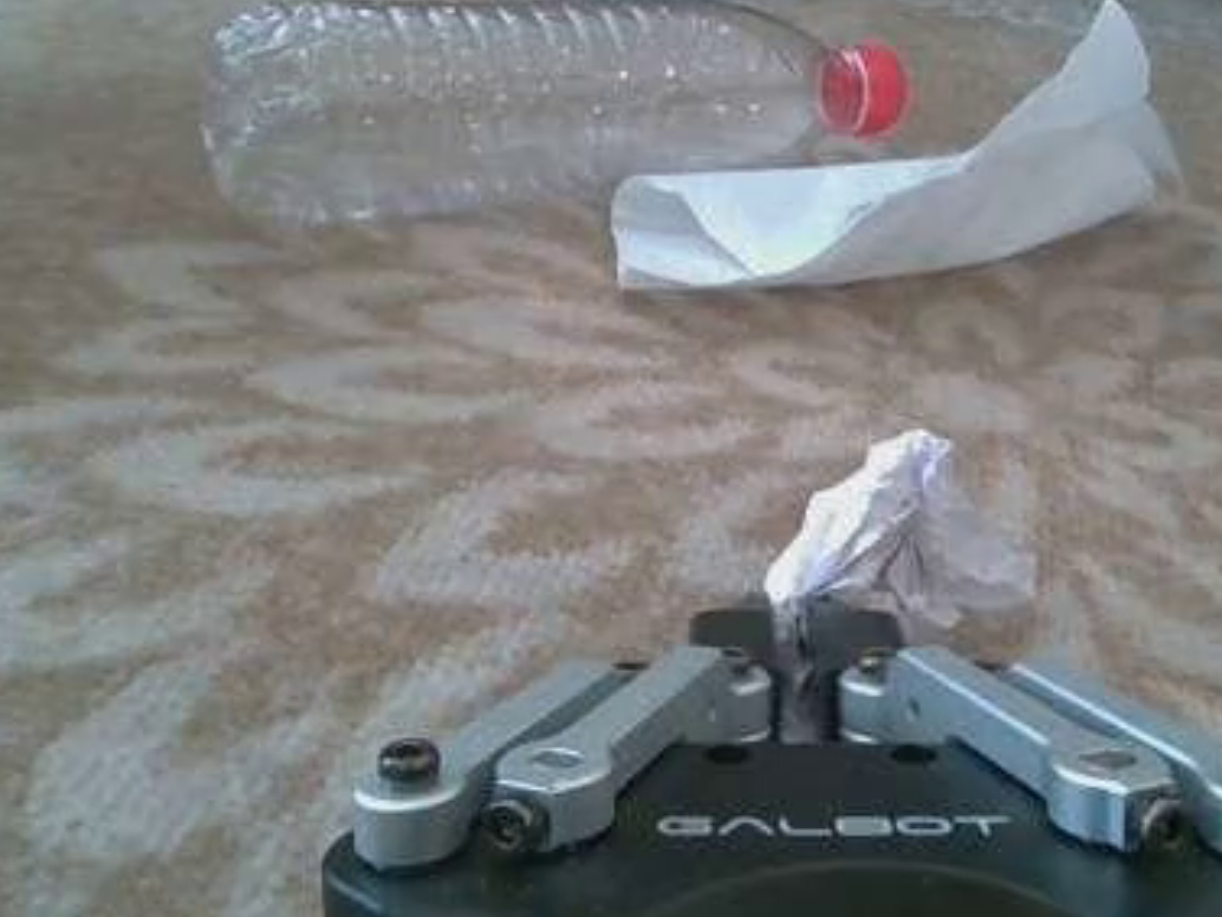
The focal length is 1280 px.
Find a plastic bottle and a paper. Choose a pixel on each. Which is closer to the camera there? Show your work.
Plastic bottle: at (355, 112), depth ≈ 36.1 cm
Paper: at (1077, 154), depth ≈ 39.7 cm
Depths: 36.1 < 39.7
Closer to the camera: plastic bottle
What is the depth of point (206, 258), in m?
0.342
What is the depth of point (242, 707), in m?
0.198
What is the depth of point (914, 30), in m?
0.724
